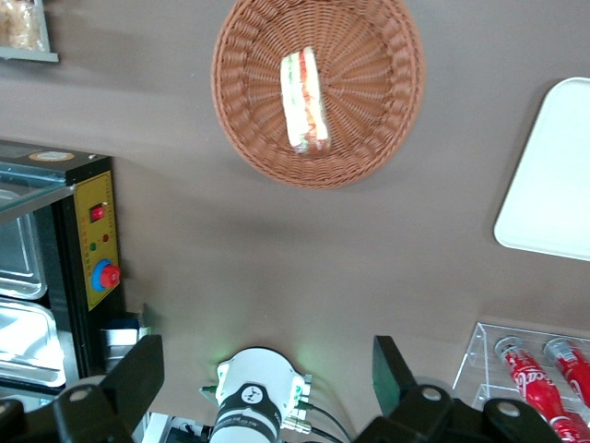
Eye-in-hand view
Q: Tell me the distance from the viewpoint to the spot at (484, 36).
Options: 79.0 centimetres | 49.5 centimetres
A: 49.5 centimetres
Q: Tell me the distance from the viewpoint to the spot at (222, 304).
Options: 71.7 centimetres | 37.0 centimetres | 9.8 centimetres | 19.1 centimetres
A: 71.7 centimetres
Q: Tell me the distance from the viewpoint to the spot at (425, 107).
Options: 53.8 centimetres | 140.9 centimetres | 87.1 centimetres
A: 53.8 centimetres
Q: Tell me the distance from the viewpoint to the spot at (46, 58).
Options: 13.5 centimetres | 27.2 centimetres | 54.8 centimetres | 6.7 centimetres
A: 54.8 centimetres
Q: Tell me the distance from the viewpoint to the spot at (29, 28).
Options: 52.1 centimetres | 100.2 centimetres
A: 52.1 centimetres
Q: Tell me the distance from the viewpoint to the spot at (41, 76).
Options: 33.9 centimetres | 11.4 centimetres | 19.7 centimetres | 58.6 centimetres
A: 58.6 centimetres
